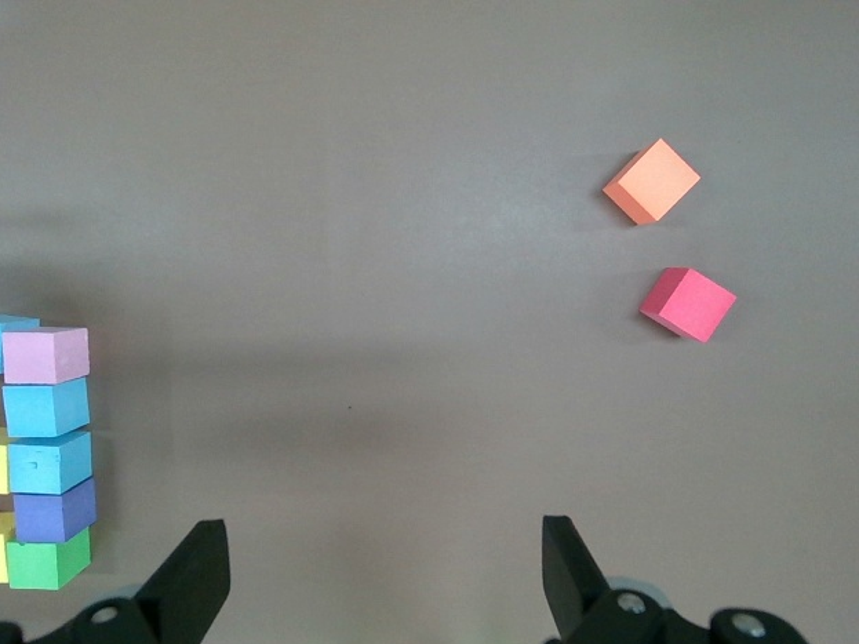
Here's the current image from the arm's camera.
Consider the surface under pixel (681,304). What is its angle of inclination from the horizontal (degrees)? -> 2
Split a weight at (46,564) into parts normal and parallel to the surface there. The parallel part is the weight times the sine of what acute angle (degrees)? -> 3
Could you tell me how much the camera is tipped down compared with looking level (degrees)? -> 84
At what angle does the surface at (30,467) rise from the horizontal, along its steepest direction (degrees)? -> 2
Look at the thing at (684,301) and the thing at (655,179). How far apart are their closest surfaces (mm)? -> 57
